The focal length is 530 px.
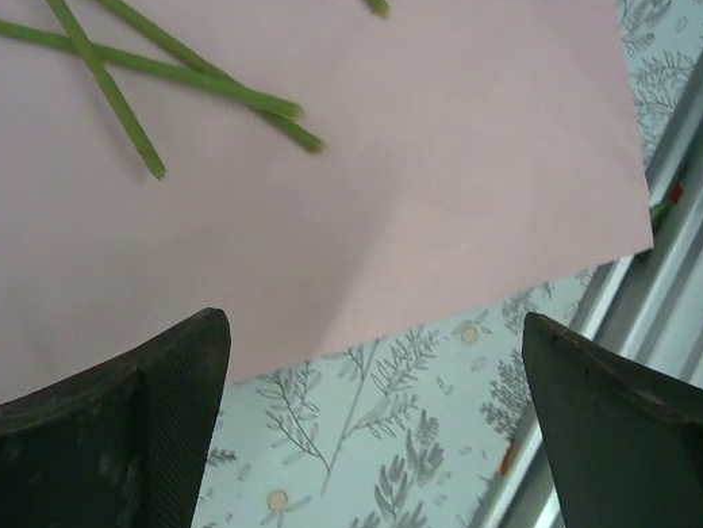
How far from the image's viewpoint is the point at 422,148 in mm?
221

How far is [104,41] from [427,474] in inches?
8.56

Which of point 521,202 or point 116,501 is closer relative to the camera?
point 116,501

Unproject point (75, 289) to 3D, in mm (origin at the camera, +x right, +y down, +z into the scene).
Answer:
(-101, 9, 196)

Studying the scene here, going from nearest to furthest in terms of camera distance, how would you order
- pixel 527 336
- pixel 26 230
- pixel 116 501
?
pixel 116 501 → pixel 527 336 → pixel 26 230

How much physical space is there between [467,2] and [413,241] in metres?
0.104

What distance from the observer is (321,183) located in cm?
21.2

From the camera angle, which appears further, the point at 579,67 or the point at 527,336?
the point at 579,67

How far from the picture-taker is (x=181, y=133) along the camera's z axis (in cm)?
19.9

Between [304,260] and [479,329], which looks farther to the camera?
[479,329]

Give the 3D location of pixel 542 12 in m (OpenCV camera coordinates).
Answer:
(0.084, -0.111, 0.227)

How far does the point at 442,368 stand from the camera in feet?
0.763

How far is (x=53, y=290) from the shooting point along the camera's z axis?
7.65 inches

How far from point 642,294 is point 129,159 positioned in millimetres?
238

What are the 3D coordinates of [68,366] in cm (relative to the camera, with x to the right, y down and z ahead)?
(-10.4, 3.8, 19.8)

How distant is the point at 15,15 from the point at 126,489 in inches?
6.78

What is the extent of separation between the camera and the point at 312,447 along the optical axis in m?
0.223

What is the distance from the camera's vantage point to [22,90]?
0.186 metres

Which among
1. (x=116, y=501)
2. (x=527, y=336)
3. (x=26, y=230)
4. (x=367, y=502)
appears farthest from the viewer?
(x=367, y=502)

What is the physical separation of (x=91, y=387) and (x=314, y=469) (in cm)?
14.9

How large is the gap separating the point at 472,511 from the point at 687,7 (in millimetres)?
259

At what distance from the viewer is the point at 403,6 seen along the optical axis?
0.699 ft

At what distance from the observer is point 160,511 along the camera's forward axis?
10.5 cm
